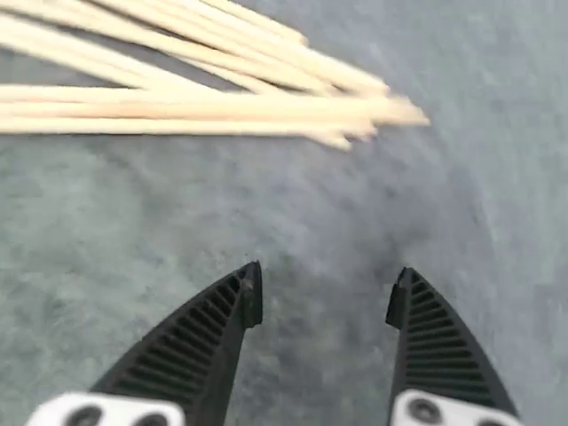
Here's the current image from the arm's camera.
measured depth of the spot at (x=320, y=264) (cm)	16
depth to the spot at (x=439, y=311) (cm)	11
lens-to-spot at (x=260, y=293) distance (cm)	13
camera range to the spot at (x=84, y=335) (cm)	13
